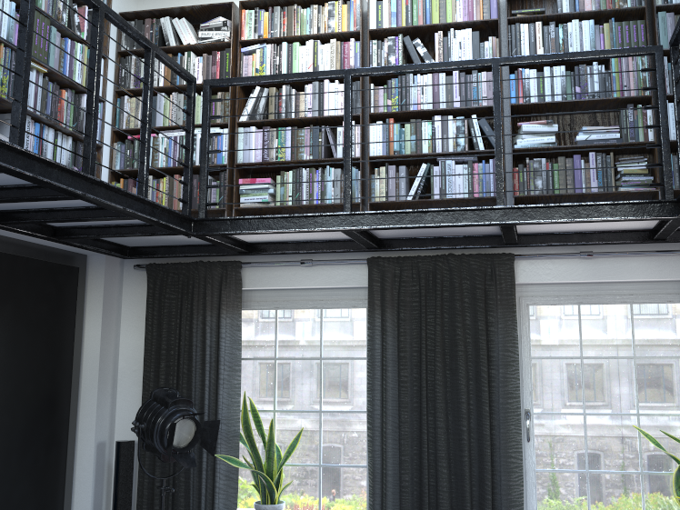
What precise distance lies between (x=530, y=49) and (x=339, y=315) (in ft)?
7.02

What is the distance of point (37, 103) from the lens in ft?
14.1

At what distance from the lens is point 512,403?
16.0 feet

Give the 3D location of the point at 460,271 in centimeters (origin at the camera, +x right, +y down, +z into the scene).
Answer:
(76, 10, 506)

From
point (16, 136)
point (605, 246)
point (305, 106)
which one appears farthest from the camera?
point (305, 106)

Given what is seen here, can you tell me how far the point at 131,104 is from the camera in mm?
5597

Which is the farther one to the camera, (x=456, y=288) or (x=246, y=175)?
(x=246, y=175)

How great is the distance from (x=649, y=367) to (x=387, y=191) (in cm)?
195

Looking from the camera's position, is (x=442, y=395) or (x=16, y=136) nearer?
(x=16, y=136)

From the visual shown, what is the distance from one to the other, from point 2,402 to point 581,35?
403 cm

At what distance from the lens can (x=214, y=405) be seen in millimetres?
5293

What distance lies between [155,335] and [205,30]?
2110 mm

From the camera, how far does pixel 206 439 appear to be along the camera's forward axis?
4685mm

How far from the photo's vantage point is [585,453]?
4.96 meters

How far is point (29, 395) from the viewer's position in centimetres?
487

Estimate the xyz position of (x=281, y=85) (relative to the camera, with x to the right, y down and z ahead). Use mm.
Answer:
(-398, -1156, 5438)

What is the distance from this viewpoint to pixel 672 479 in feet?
15.9

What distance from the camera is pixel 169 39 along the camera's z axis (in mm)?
5577

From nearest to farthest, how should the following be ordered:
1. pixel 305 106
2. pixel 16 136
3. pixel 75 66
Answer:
pixel 16 136, pixel 75 66, pixel 305 106

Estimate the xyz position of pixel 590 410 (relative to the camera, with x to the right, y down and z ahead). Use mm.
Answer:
(1554, 963, 5000)

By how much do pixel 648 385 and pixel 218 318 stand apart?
9.07 ft

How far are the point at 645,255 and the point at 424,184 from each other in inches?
55.8

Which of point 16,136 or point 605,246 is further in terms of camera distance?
point 605,246
